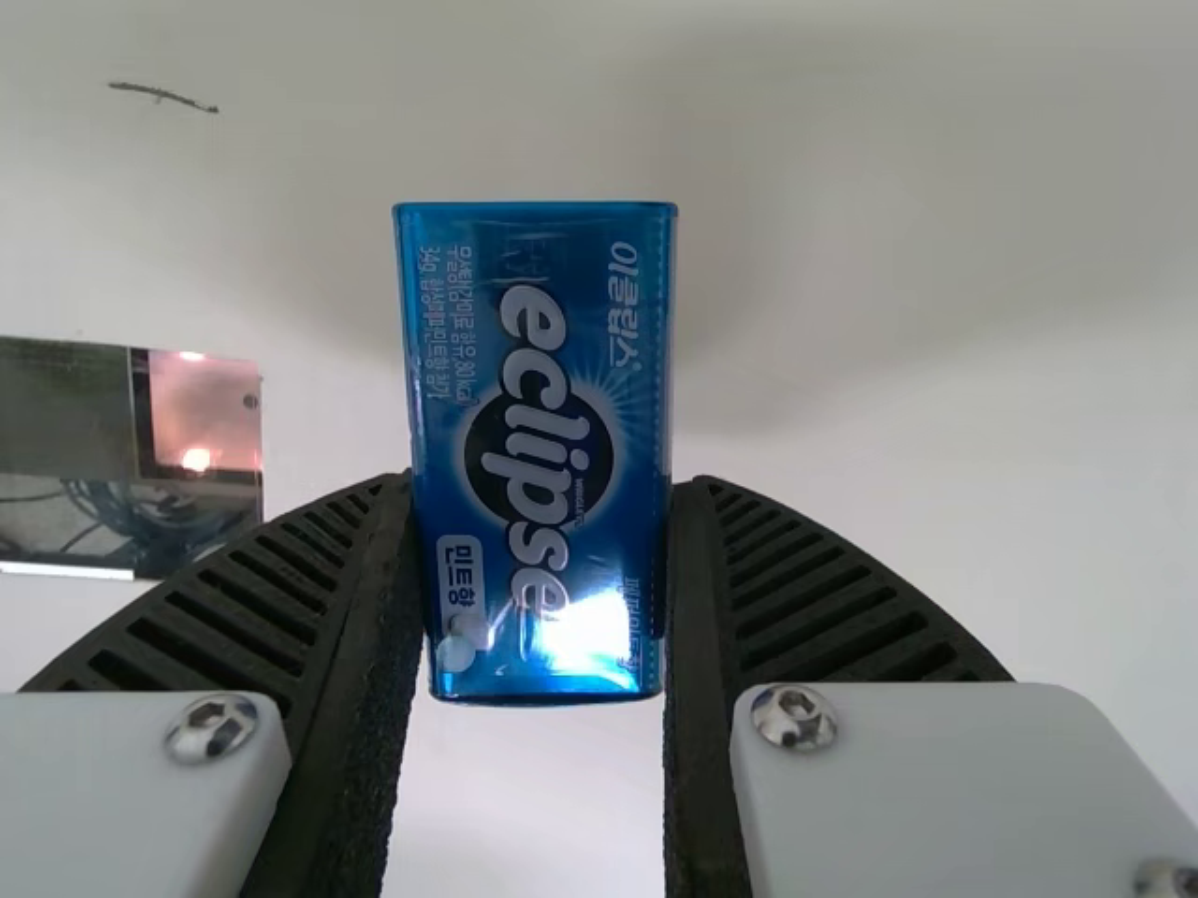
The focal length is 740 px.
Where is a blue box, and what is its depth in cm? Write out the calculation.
Location: (538, 304)
Edges: (536, 202), (536, 700)
Size in the image = 700 - 202 = 498 px
True size ≈ 7.1 cm
Depth = focal length × true size / size in the image = 740 × 7.1 / 498 = 10.6 cm
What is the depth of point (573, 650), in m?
0.109
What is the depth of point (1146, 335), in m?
0.175
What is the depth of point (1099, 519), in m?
0.186
